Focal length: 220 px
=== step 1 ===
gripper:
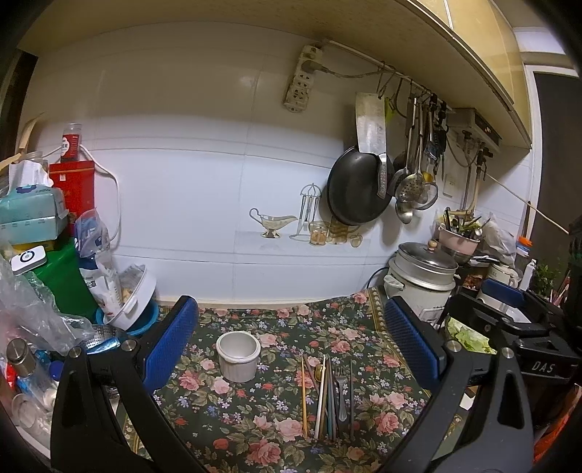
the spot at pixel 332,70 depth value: 19 in
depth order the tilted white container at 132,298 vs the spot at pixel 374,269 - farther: the spot at pixel 374,269
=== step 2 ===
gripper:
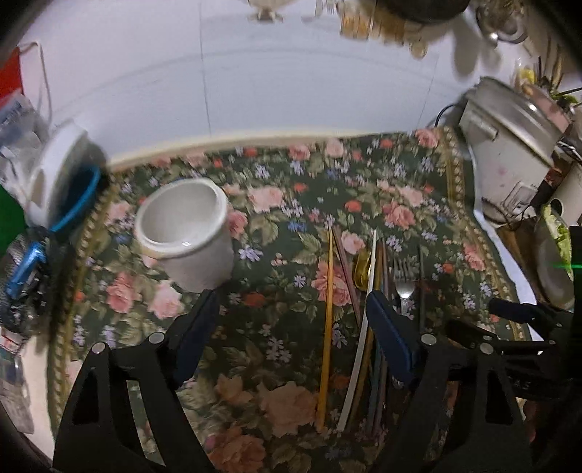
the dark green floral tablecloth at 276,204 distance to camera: 13 in
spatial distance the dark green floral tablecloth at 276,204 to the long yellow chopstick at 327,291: 6 in
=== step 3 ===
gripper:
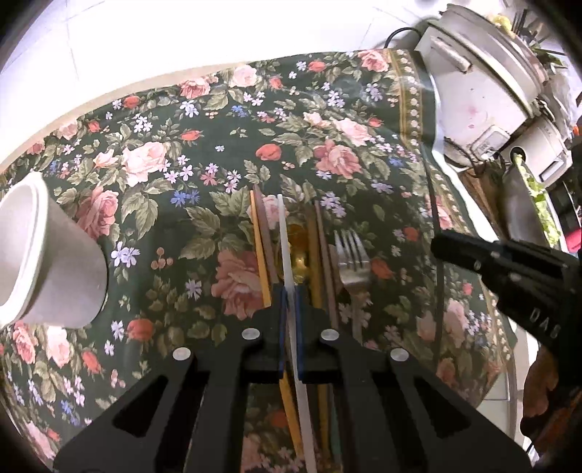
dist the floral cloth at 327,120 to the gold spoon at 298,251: 8 in
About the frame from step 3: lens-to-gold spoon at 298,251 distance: 7 in
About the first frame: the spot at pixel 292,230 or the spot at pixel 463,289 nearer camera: the spot at pixel 292,230
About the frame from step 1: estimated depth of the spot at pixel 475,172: 30 in
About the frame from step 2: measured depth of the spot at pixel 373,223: 12 in
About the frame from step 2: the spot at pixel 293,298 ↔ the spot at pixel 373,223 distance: 6 in
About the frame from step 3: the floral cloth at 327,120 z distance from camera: 11 in
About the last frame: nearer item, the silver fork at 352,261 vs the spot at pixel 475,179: the silver fork at 352,261
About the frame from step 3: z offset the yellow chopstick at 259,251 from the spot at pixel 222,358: 4 in
